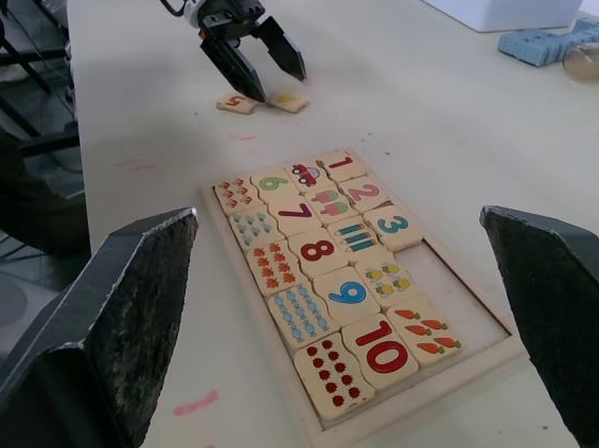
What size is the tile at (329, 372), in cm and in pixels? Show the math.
Real size ≈ 3.5 cm
Opposite edges: (314, 345), (350, 409)
Size in the image = sqrt((350 - 314)^2 + (409 - 345)^2) = 73 px
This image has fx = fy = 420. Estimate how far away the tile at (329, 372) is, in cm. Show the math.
Depth = focal length * real size / size in the image = 420 * 3.5 / 73 = 20.1 cm
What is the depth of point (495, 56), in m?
0.519
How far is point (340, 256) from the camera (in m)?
0.255
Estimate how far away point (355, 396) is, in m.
0.189
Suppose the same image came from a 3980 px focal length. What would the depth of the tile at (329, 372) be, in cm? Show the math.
Depth = focal length * real size / size in the image = 3980 * 3.5 / 73 = 190.8 cm
